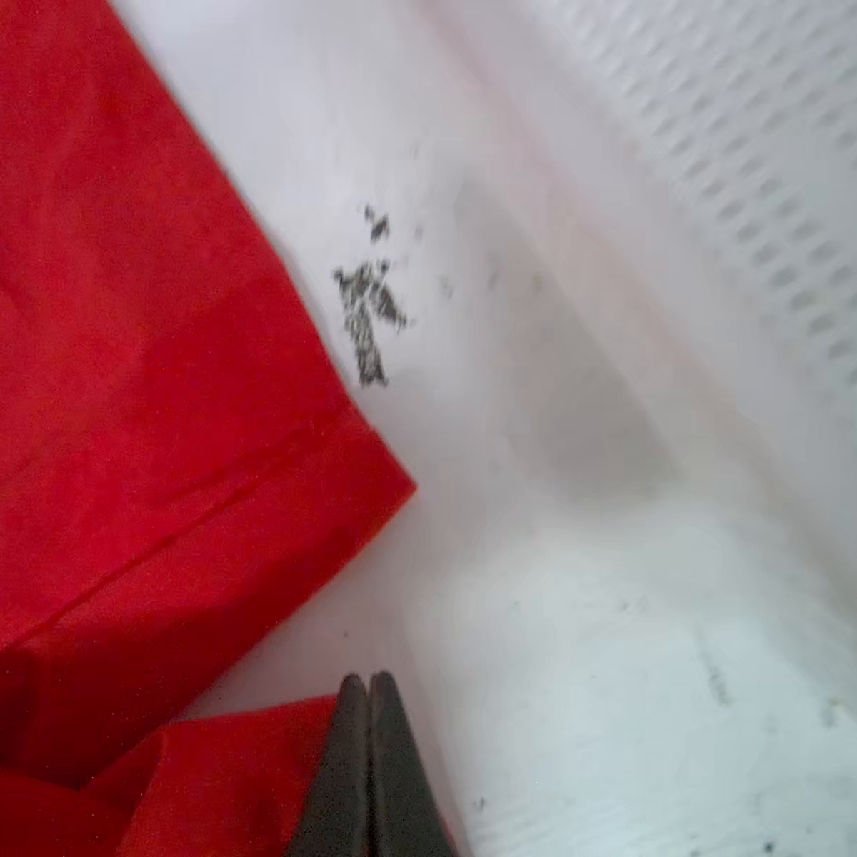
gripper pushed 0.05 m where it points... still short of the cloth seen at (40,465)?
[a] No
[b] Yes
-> b
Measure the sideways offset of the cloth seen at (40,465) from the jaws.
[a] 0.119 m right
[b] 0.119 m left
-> b
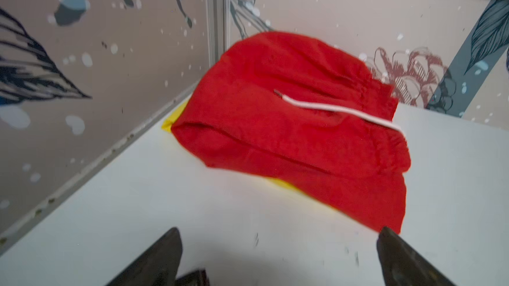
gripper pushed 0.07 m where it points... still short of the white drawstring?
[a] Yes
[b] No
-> a
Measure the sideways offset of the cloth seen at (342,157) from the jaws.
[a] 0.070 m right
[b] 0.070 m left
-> a
